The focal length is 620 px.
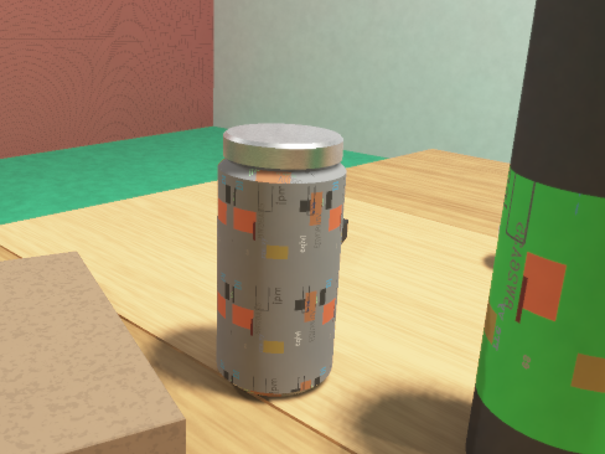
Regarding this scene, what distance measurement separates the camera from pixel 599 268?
0.251 metres

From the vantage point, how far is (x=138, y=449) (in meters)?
0.300

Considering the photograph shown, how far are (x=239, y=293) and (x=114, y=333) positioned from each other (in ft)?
0.300

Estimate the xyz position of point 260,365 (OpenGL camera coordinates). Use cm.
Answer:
(-2.4, -8.0, -36.2)

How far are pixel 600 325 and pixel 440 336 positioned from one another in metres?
0.205

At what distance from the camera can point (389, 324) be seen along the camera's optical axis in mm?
472

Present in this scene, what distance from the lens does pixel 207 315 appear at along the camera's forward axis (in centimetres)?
47.0

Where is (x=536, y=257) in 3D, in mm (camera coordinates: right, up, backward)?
(100, -13, -268)

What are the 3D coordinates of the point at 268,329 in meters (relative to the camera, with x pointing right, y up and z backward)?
(-0.019, -0.058, -0.354)

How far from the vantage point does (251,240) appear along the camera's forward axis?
340 millimetres

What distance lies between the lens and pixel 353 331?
1.502ft

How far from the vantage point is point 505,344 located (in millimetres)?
290

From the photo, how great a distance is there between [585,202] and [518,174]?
0.115 feet

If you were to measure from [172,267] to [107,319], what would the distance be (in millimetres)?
157

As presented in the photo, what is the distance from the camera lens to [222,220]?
35.3 cm

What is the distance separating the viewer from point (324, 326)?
368 mm
